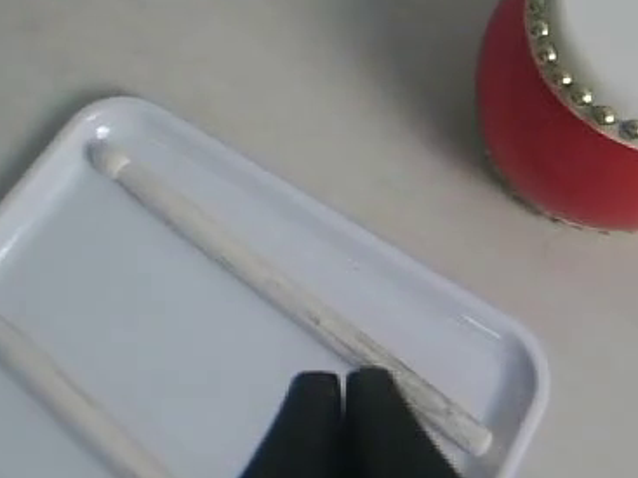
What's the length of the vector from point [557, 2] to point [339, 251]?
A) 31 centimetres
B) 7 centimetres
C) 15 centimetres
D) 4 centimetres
C) 15 centimetres
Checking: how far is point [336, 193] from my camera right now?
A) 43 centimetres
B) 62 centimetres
A) 43 centimetres
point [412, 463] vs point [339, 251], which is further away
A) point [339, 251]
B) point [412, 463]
A) point [339, 251]
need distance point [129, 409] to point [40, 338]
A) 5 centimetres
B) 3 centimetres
A) 5 centimetres
